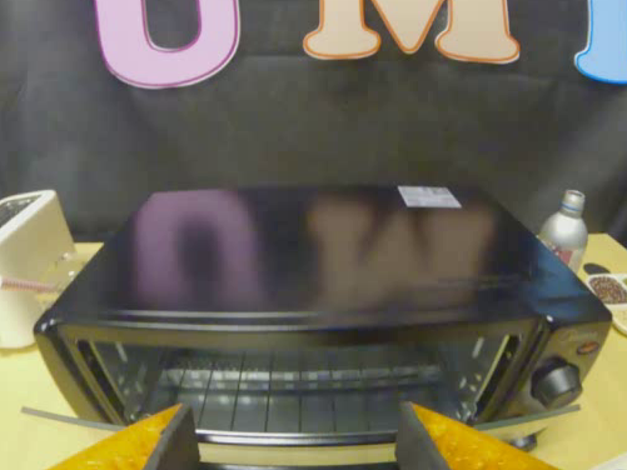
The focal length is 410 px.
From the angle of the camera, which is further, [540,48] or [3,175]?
[3,175]

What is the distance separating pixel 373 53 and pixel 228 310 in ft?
1.737

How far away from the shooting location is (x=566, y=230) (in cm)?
41.6

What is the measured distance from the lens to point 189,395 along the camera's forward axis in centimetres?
31.2

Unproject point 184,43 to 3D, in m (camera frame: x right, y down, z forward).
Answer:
(-0.198, -0.347, 0.552)

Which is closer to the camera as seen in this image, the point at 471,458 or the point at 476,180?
the point at 471,458

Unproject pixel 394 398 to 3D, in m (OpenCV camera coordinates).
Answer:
(0.069, 0.156, 0.314)

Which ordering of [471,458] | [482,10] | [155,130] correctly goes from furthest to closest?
[155,130] → [482,10] → [471,458]

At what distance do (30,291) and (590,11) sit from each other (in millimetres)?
955

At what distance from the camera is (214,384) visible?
1.052ft

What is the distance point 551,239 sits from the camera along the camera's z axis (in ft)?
1.408

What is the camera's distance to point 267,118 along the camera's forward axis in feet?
2.034

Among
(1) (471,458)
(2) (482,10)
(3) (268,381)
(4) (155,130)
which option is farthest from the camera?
(4) (155,130)

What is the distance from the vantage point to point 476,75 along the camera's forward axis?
0.569m

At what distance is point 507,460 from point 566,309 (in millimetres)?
132

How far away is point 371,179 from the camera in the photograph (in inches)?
26.48

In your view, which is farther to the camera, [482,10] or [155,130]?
[155,130]

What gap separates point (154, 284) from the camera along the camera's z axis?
0.700 feet

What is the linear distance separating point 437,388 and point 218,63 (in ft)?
1.901

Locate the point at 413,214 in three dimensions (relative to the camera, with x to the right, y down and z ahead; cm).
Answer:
(7.4, -1.8, 29.9)

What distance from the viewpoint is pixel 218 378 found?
32.2 centimetres

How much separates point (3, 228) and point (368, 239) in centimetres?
40.5

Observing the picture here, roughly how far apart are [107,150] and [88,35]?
24.4 centimetres
